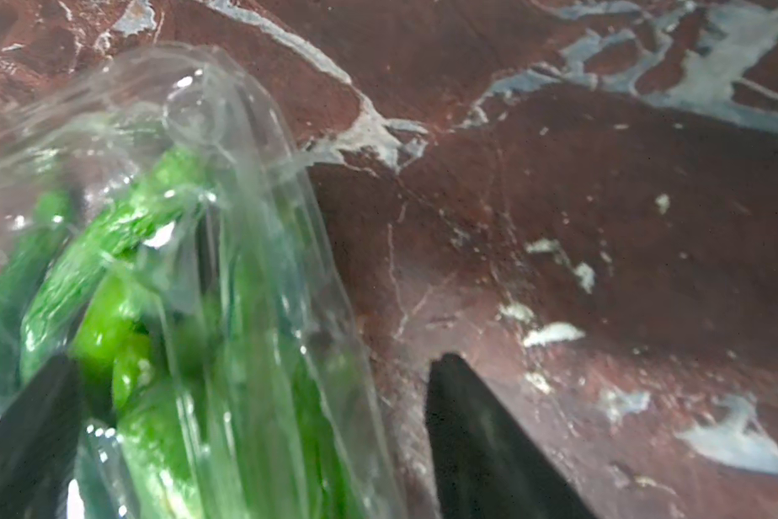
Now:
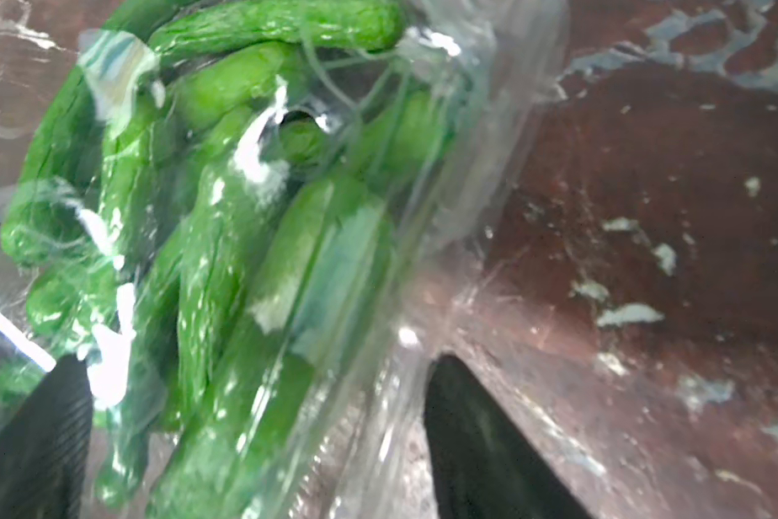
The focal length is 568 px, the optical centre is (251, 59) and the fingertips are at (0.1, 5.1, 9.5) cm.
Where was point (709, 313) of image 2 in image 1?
[626, 328]
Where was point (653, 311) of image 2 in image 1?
[575, 329]
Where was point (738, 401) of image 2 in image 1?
[653, 410]
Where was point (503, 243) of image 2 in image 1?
[431, 270]
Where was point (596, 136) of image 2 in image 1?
[517, 158]
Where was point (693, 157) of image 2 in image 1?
[608, 177]
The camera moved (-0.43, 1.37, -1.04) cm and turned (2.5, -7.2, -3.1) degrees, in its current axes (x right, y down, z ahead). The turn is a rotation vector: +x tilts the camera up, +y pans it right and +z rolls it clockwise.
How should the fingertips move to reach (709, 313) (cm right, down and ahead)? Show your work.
In image 1: (626, 328)
Lens distortion: small
With the camera's turn undone = (626, 328) rotated by (-2.5, 7.2, 3.1) degrees = (731, 413)
Disparity in y = 413 - 313 = 100 px
Pixels from centre = 413 - 59 = 354 px
Depth = (focal length * move down - pixels from centre * move ahead) / disparity = (568 * 1.37 - 354 * (-1.04)) / 100 = (778.16 - (-368.16)) / 100 = 1146.32 / 100 = 11.5 cm
Right of the camera ~ 9.3 cm
Down from the camera ~ 4.8 cm
Offset = (right, down, depth) - fingertips = (9.3, 4.8, 11.5) - (0.1, 5.1, 9.5) = (9.2, -0.3, 2.0) cm
Between the fingers? no
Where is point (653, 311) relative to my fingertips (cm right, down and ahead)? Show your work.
In image 1: (575, 329)
Lens distortion: small
With the camera's turn undone = (575, 329) rotated by (-2.5, 7.2, 3.1) degrees = (669, 406)
Disparity in y = 406 - 311 = 95 px
Pixels from centre = 406 - 59 = 347 px
Depth = (focal length * move down - pixels from centre * move ahead) / disparity = (568 * 1.37 - 347 * (-1.04)) / 95 = (778.16 - (-360.88)) / 95 = 1139.04 / 95 = 12.0 cm
Right of the camera ~ 8.5 cm
Down from the camera ~ 5.0 cm
Offset = (right, down, depth) - fingertips = (8.5, 5.0, 12.0) - (0.1, 5.1, 9.5) = (8.4, -0.1, 2.5) cm
Between the fingers? no
